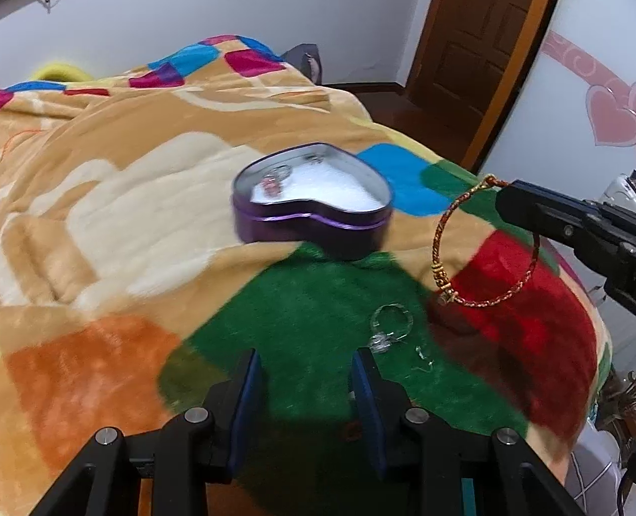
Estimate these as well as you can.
Checking the patchwork fleece blanket seen at (x=106, y=238) against the door seen at (x=482, y=43), the one with less depth is the patchwork fleece blanket.
Comparing how far the purple heart-shaped tin seen at (x=311, y=208) and the small earring seen at (x=423, y=358) are from the camera, the nearer is the small earring.
Looking at pixel (x=299, y=461) and pixel (x=496, y=80), the camera sits closer to pixel (x=299, y=461).
